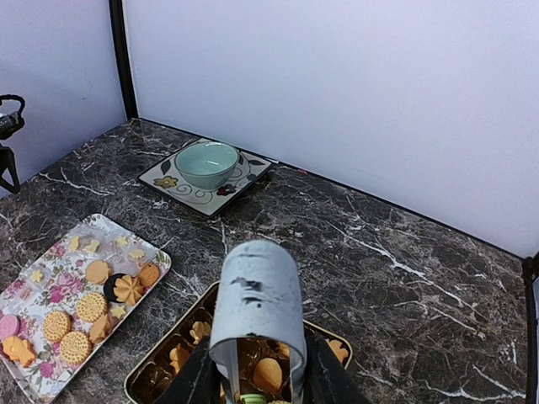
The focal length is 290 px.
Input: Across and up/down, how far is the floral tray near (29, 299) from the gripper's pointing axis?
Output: Left 36.7 cm / down 19.3 cm
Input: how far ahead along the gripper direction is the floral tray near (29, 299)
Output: 17.3 cm
